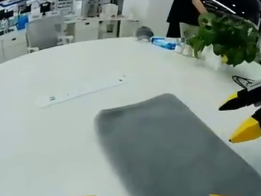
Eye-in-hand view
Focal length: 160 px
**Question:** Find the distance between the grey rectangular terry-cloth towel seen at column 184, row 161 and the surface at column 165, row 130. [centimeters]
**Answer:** 7.6 cm

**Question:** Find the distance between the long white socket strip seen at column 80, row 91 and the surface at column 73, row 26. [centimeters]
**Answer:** 236.2 cm

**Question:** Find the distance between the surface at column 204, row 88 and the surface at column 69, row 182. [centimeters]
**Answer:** 47.1 cm

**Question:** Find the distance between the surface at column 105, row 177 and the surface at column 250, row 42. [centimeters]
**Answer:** 77.9 cm

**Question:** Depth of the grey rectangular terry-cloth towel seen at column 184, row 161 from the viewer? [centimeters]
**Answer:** 23.5 cm

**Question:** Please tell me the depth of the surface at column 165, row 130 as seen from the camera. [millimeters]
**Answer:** 295 mm

